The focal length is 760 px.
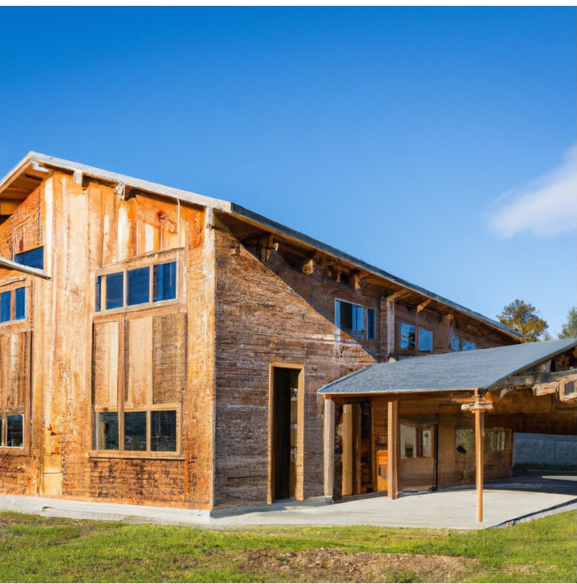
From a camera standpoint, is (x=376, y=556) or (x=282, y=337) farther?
(x=282, y=337)

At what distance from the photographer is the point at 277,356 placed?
61.8 ft

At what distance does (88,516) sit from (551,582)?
1215 centimetres

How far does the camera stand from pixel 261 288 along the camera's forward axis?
1869 cm

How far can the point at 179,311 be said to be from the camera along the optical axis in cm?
1836

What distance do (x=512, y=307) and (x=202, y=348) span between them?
1895 inches

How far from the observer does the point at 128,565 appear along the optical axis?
40.7 feet

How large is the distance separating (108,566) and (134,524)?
5005 millimetres

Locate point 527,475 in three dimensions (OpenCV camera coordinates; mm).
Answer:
(9103, 6977, 29078)

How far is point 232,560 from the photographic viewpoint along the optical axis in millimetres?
12672

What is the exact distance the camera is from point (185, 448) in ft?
58.2

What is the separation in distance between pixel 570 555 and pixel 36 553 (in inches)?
361

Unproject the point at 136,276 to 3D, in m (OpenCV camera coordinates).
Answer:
(-3.88, -0.38, 19.44)

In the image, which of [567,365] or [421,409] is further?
[421,409]

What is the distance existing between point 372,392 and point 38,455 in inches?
372

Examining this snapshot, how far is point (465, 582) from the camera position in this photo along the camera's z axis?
10.7 metres

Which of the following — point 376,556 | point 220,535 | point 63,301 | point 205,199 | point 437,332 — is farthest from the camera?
point 437,332

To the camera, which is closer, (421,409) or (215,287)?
(215,287)

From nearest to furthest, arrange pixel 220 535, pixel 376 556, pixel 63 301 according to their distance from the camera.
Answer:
pixel 376 556, pixel 220 535, pixel 63 301

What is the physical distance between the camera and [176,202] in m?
18.8

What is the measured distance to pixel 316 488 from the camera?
1925 centimetres

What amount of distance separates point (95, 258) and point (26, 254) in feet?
11.1

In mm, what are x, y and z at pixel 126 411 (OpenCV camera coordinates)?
(-4046, 3000, 19078)
